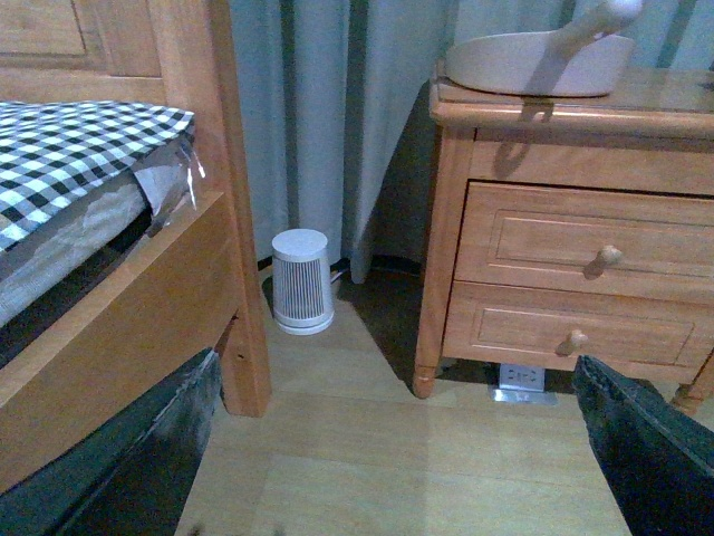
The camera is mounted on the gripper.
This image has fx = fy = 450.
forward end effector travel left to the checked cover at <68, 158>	23.8 centimetres.
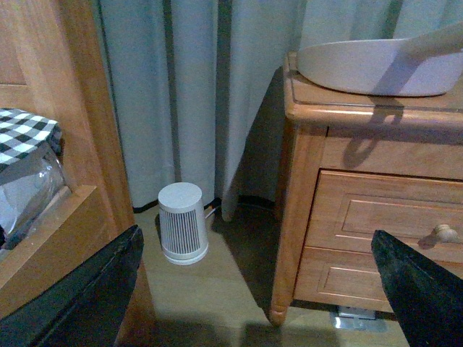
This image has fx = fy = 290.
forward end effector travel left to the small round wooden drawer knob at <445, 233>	23.0 centimetres.
